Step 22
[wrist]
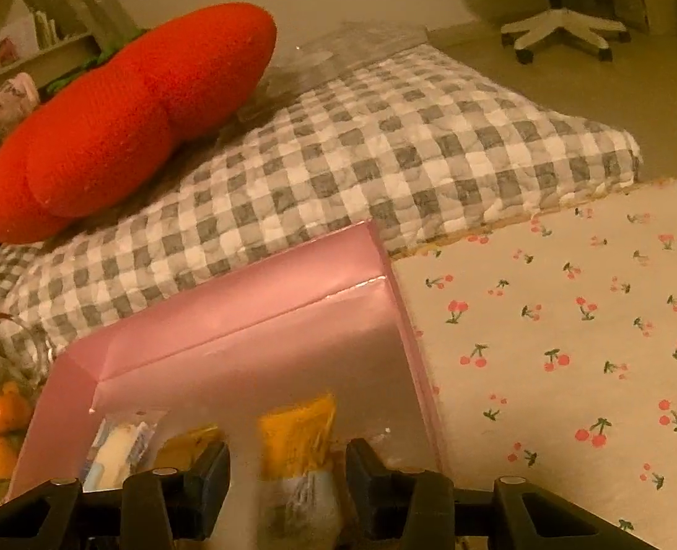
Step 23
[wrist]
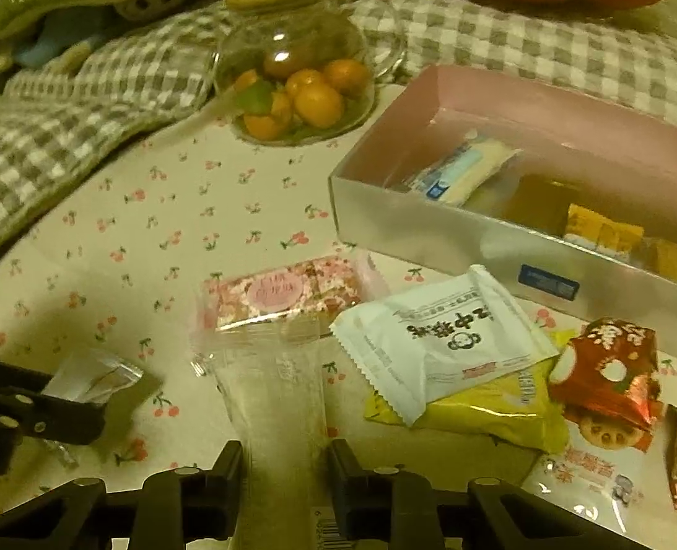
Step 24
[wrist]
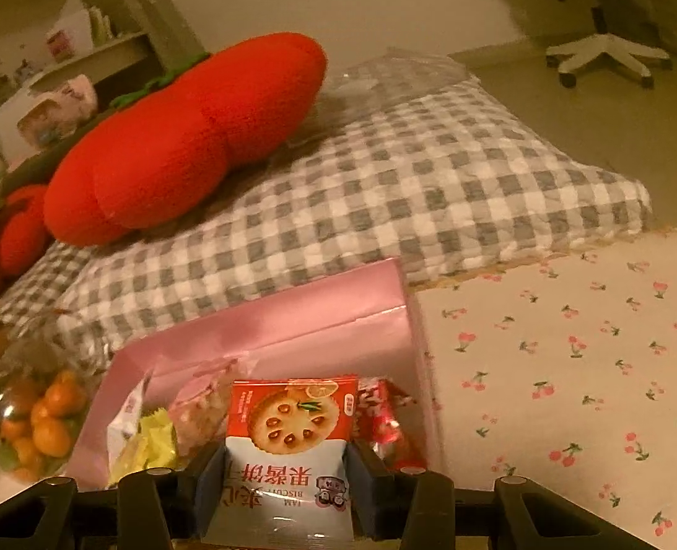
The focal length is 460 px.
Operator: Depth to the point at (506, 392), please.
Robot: Along the camera's viewing axis, the point at (506, 392) is 255mm out.
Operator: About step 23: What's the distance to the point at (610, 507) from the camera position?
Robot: Relative to the camera, the point at (610, 507) sits at a depth of 141mm.
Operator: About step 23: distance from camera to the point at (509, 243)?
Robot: The point at (509, 243) is at a depth of 213mm.
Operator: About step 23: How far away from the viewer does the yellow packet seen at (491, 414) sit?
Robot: The depth of the yellow packet seen at (491, 414) is 170mm.
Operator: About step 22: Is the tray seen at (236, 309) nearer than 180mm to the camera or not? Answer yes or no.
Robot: No.
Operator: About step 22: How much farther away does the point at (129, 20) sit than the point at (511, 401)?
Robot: Measured from the camera, the point at (129, 20) sits behind the point at (511, 401) by 1520mm.
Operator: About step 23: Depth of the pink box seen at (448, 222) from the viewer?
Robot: The photo places the pink box seen at (448, 222) at a depth of 226mm.
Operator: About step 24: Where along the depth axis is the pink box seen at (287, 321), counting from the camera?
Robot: The pink box seen at (287, 321) sits 351mm from the camera.
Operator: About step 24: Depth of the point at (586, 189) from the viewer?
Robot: Along the camera's viewing axis, the point at (586, 189) is 329mm out.
